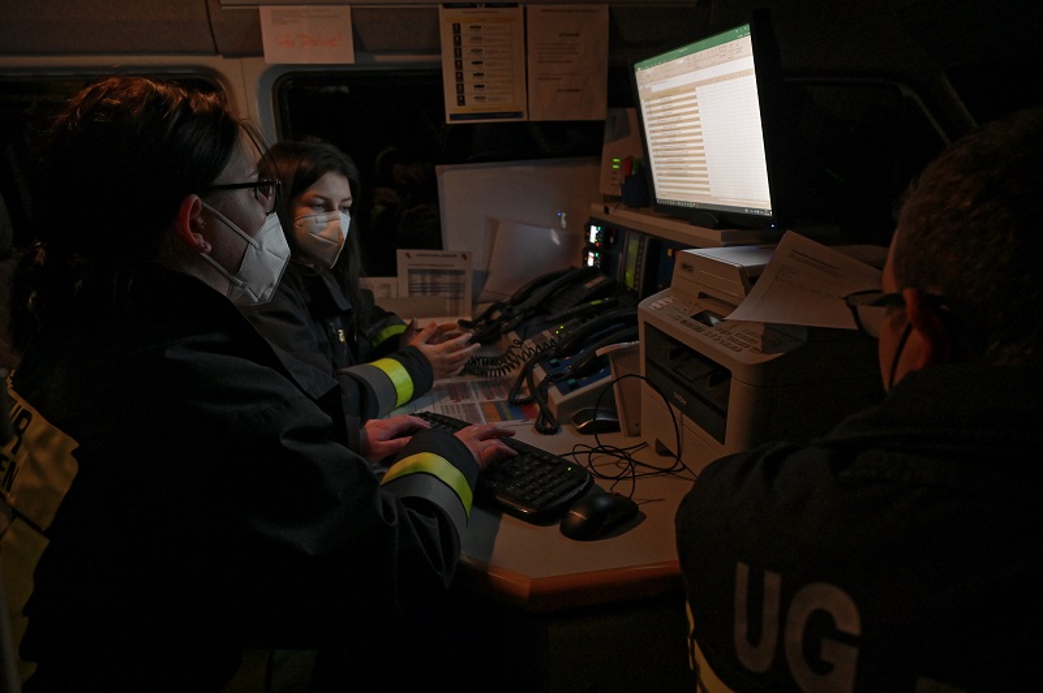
Tell me the distance from the viewpoint to the paper document at pixel (806, 285). [meters] Round it. Format: JSON Answer: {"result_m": 1.2}
Is the width of the printer at pixel (739, 365) above 0.21 meters? Format: JSON Answer: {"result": true}
Tell me how far into the scene the black keyboard at pixel (524, 478) sits, measured from the camera. [meters] Round it. Format: JSON Answer: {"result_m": 1.3}
Which one is more distant from the lens: the printer at pixel (739, 365) or the computer monitor at pixel (713, 128)? Format: JSON Answer: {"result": "computer monitor"}
